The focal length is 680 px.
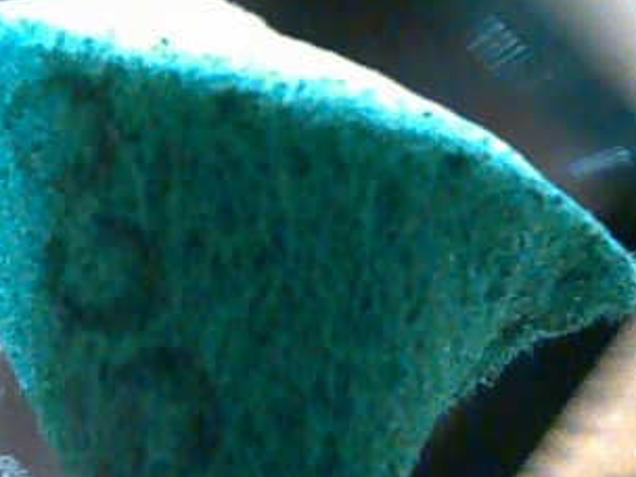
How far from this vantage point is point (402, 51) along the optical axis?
217 mm

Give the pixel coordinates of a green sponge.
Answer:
(254, 314)

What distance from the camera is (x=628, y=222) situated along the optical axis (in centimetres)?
24.7

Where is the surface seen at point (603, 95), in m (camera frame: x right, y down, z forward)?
(0.096, -0.049, 0.240)

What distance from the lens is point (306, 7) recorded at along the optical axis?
0.21 m

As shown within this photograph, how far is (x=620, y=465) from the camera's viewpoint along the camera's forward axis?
0.833ft

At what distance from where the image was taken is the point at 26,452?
0.624 ft

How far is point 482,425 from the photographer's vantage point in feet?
0.77

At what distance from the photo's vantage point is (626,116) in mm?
244

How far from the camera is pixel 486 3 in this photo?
0.23 meters

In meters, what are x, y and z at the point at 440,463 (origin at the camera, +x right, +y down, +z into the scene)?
(0.038, 0.072, 0.231)
